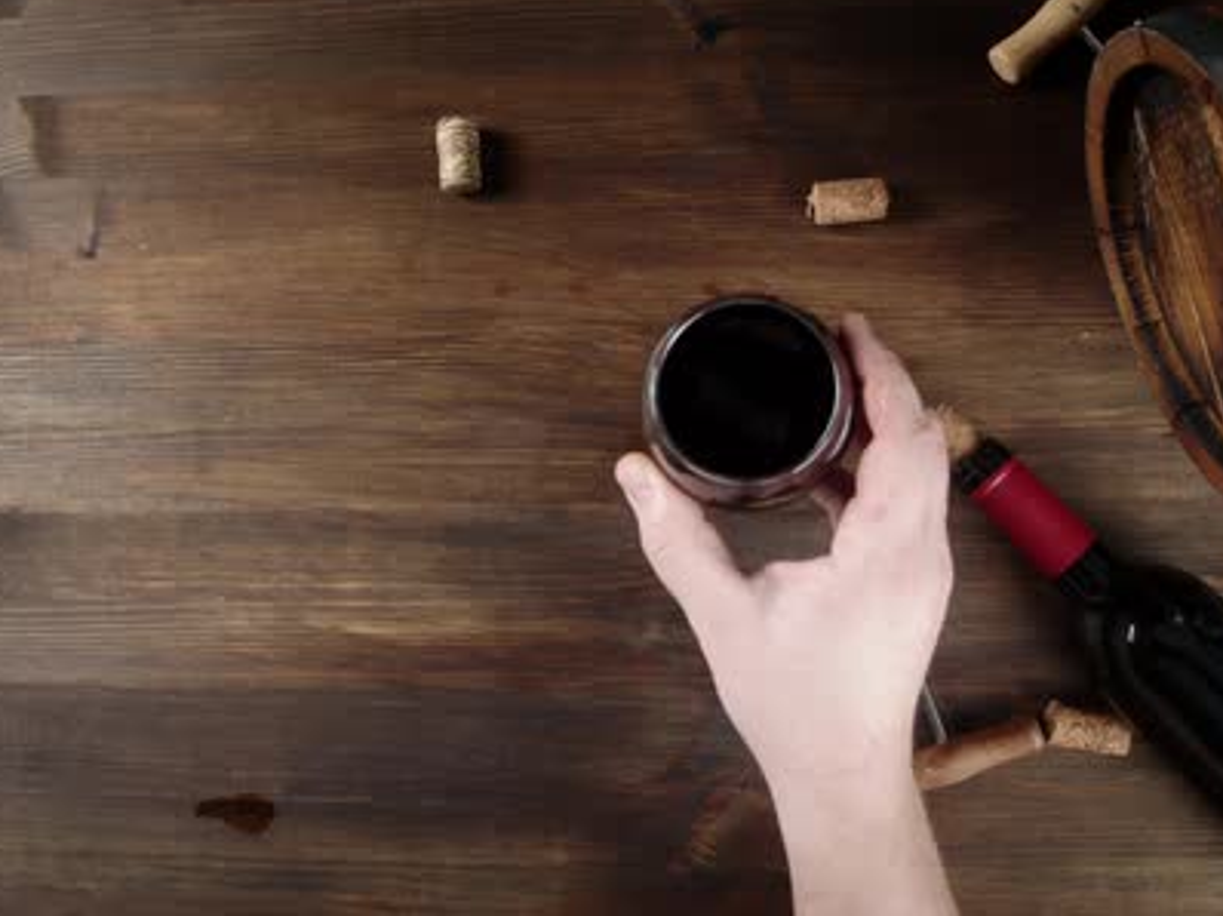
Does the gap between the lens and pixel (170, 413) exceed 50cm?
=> Yes
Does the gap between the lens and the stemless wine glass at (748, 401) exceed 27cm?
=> Yes
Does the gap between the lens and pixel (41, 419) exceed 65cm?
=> Yes
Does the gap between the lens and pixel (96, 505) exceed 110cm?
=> No
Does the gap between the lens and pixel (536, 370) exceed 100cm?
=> No
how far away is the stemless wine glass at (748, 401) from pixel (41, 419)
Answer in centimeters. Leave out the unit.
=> 48.6
